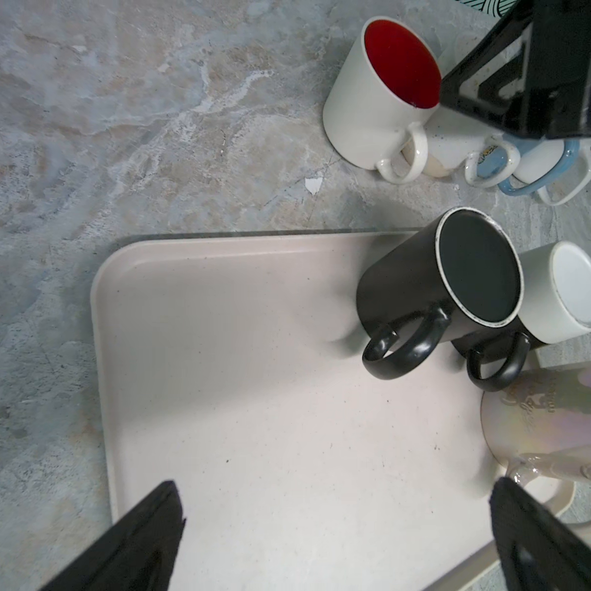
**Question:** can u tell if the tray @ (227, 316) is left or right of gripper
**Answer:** left

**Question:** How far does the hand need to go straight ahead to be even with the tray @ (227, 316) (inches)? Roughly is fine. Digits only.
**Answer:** 6

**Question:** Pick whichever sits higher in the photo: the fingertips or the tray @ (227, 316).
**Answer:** the tray @ (227, 316)

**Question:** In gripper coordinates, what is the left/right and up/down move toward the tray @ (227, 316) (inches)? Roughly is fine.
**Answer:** left 3, down 1

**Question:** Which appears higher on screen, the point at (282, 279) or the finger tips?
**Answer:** the point at (282, 279)

